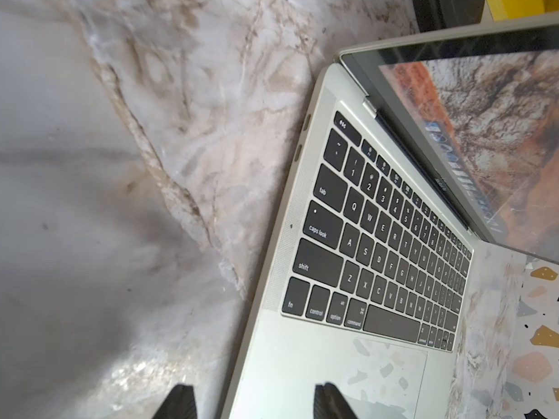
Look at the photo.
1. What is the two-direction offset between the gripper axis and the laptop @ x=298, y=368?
In the gripper's frame, pointing the fingers straight at the laptop @ x=298, y=368 calls for a shift of 0.021 metres right and 0.046 metres down.
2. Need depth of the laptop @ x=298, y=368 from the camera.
The camera depth at the laptop @ x=298, y=368 is 0.160 metres.
